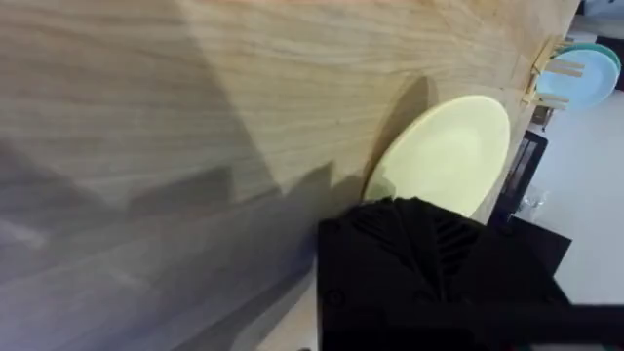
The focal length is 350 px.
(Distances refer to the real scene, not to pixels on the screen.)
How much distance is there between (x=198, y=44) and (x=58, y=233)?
0.049 meters

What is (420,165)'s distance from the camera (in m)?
0.205

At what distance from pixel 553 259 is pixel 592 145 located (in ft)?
2.699

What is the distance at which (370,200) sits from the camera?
0.646ft

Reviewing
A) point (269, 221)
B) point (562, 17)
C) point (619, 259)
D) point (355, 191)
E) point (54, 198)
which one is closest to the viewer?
point (54, 198)

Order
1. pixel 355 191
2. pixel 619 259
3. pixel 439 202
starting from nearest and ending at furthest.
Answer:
pixel 355 191 → pixel 439 202 → pixel 619 259

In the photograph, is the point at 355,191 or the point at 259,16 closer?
the point at 259,16

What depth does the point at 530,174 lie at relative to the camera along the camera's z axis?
1.964 metres

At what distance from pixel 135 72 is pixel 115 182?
0.078 feet

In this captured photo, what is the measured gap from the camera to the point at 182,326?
112 mm

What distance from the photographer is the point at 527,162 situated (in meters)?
1.974

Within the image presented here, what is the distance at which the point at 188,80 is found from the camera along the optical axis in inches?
3.23

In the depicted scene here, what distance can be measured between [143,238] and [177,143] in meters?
0.025

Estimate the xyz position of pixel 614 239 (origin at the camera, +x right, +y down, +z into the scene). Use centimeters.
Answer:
(197.0, 38.8, 228.8)

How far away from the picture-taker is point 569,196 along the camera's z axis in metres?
2.415

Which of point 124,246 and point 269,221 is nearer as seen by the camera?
point 124,246

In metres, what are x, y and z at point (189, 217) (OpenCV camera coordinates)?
(-0.033, 0.011, 0.098)

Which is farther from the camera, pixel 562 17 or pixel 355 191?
pixel 562 17

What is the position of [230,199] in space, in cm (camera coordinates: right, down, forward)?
(-2.4, 0.6, 10.9)

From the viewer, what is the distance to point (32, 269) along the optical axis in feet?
0.228

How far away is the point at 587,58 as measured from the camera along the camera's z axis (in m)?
0.592

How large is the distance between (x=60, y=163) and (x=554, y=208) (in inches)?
116.99

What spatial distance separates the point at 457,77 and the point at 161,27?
0.239m
